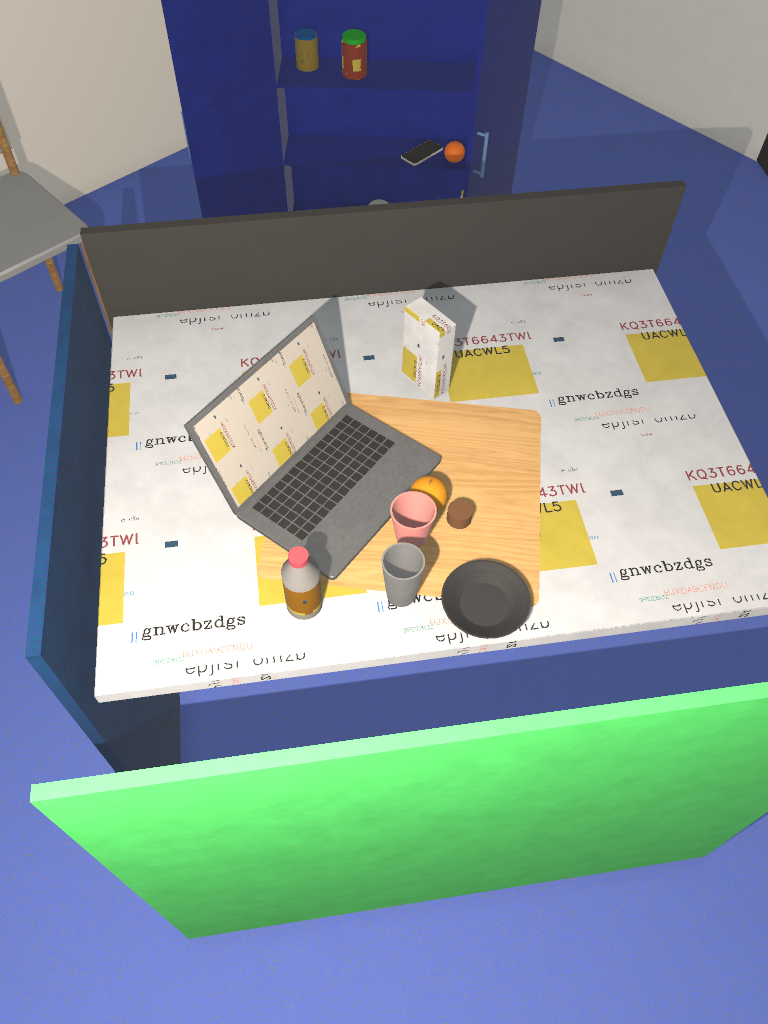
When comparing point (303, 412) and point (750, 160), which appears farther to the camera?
point (750, 160)

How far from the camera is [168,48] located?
319.1 cm

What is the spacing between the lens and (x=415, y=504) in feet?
4.593

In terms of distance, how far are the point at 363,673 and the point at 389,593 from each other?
911 millimetres

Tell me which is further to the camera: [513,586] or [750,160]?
[750,160]

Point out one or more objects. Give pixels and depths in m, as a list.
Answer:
- box [427, 347]: 1.516 m

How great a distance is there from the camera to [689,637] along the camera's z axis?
2253mm

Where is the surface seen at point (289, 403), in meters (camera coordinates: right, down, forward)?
(-0.164, -0.188, 1.458)

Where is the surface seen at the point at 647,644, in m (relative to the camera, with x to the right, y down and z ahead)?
(0.703, 0.353, 2.240)

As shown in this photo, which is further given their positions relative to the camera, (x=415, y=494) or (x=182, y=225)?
(x=182, y=225)

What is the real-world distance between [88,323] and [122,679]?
2.348ft

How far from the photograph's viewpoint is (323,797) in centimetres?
112.4

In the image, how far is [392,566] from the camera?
1328mm

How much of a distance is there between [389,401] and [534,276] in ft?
1.549

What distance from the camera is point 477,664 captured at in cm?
220.0

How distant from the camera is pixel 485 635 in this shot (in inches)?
51.05

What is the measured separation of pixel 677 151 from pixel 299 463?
2.872m

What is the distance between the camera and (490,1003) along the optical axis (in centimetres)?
176.1
